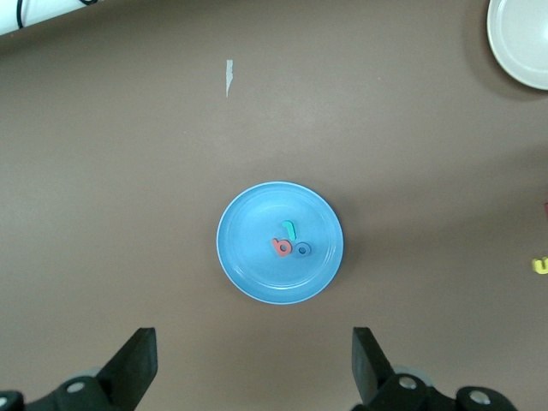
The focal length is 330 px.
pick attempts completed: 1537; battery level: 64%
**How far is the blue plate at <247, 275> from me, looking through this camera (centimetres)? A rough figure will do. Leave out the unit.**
54

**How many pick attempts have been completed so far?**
So far, 1537 pick attempts have been completed.

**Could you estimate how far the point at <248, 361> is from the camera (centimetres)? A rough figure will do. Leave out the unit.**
58

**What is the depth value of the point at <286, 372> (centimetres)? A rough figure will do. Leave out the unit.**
57

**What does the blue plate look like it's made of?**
It seems to be made of plastic.

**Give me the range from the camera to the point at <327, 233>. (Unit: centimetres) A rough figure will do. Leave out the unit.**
52

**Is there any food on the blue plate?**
No, there isn't any food on it.

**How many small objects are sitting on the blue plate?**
There are three small objects on the blue plate.

